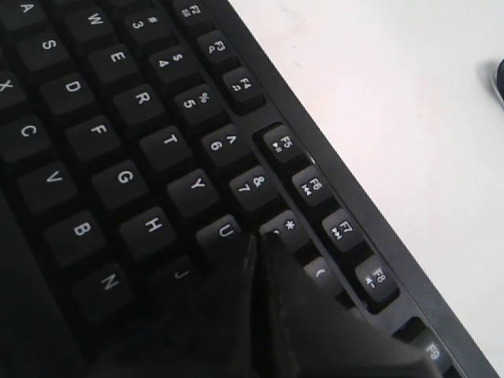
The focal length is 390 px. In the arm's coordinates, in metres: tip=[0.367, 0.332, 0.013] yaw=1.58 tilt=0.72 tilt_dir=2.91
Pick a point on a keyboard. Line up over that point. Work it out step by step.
Keyboard: at (119, 142)
Going straight down, the gripper lands at: (251, 283)
Offset right in the image ≈ -0.047 m
Offset up in the image ≈ 0.044 m
Image right, in the arm's axes = (cos(yaw), sin(yaw)) = (cos(1.58), sin(1.58)) = (-0.009, 1.000)
Image up, in the arm's axes = (-sin(yaw), cos(yaw)) = (-1.000, -0.009)
Move = offset right * image right + offset up * image up = -0.047 * (-0.009, 1.000) + 0.044 * (-1.000, -0.009) = (-0.044, -0.047) m
Goal = tip + move = (0.367, 0.332) + (-0.044, -0.047) = (0.323, 0.285) m
Distance to move = sqrt((-0.044)^2 + (-0.047)^2) = 0.064 m
Lined up before the move (within 0.02 m)? 0.064 >= 0.02, so no
